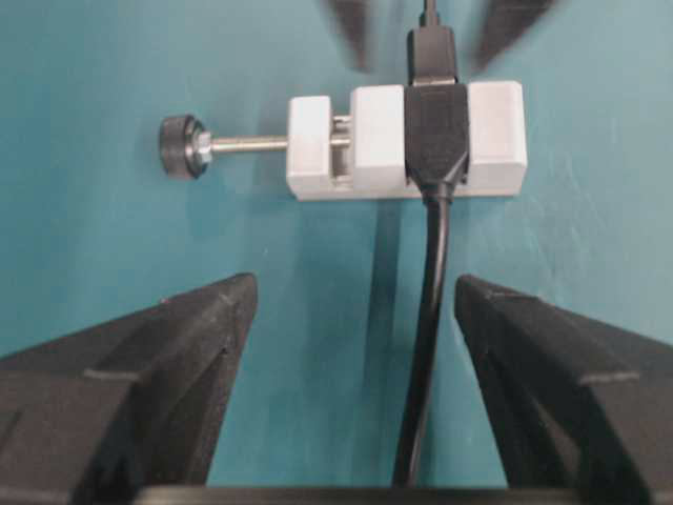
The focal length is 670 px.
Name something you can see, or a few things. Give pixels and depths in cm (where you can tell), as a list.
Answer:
- teal cloth (106, 263): 21.4 cm
- USB cable (433, 51)
- female connector (408, 141): 17.3 cm

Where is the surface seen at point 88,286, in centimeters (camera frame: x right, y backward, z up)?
(-7.5, -21.2, -1.2)

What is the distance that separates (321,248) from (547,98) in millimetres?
87

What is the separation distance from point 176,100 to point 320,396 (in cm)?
11.4

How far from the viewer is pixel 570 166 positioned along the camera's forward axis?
0.206 meters

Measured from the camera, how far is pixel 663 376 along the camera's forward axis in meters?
0.081

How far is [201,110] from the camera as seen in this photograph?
0.229 m

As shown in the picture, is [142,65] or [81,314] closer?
[81,314]

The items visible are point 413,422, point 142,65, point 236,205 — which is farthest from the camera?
point 142,65

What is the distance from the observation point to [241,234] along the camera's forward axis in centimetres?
21.1

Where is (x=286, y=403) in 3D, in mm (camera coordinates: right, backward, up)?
(-11, -191, -44)

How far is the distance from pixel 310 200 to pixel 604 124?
3.73 inches

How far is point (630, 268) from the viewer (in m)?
0.193

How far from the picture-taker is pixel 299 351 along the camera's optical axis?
7.71 inches

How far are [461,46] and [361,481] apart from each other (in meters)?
0.141

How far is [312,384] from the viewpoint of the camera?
0.192m

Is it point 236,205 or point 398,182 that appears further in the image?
point 236,205

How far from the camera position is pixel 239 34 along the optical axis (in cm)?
23.7
